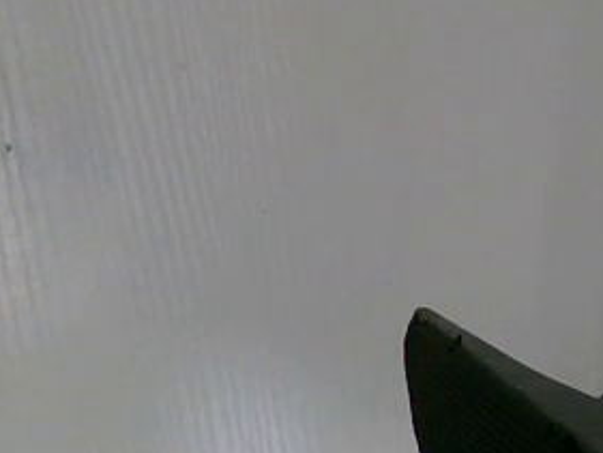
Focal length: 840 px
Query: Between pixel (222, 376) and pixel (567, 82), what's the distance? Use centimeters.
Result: Around 20.3 cm, point to point.
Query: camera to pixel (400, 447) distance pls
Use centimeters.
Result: Pixel (400, 447) sits about 35.7 cm away.
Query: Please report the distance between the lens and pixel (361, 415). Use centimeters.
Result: I'd estimate 33.1 cm.
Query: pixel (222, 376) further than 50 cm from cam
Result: nope
